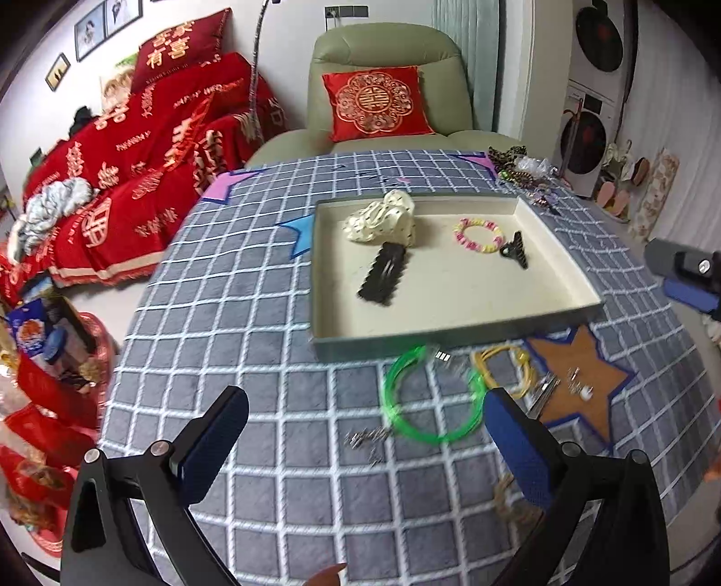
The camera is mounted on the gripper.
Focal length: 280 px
Pick the nearer of the spot at (x=480, y=127) and the spot at (x=361, y=241).
Answer:
spot at (x=361, y=241)
how far is the spot at (x=480, y=127) from the spot at (x=361, y=241) in real life
Measure in cm.
Answer:
129.0
From where the camera is, is the spot at (x=285, y=212) the more distant one compared to the spot at (x=557, y=135)?
Answer:
Nope.
Which is closer to where the photo was taken from, the spot at (x=281, y=259) or the spot at (x=210, y=181)?
Answer:
spot at (x=281, y=259)
Estimate the distance that separates the spot at (x=210, y=181) and the spot at (x=281, y=259). Measure in cm.
Answer:
81.0
